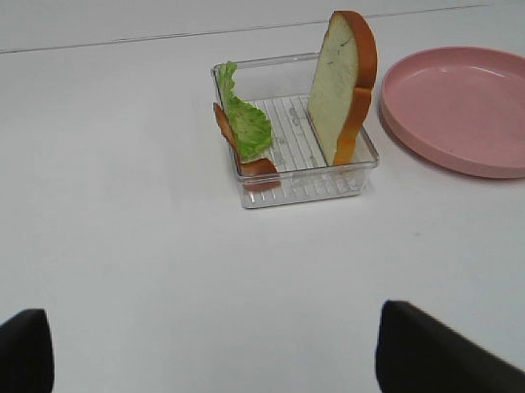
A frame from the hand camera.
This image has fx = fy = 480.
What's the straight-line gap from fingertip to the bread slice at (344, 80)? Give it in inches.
I'd put it at 15.0 inches.

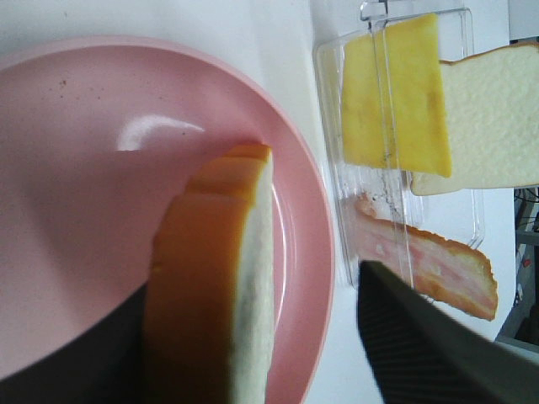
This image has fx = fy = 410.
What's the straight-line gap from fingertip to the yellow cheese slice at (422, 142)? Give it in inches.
I'd put it at 5.5 inches.

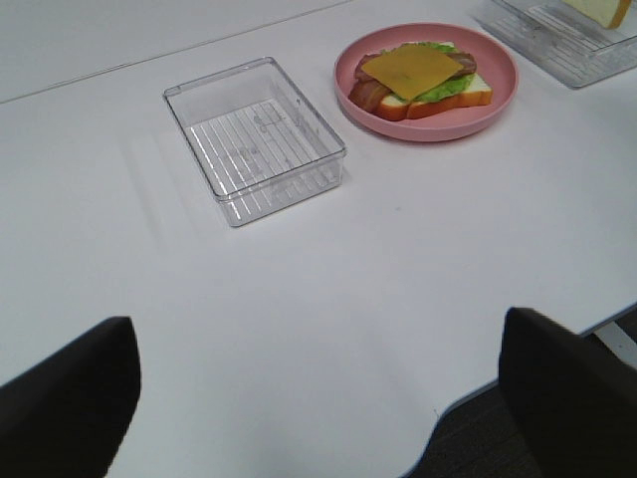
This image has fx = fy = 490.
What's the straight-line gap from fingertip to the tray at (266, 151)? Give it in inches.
I'd put it at 17.1 inches.

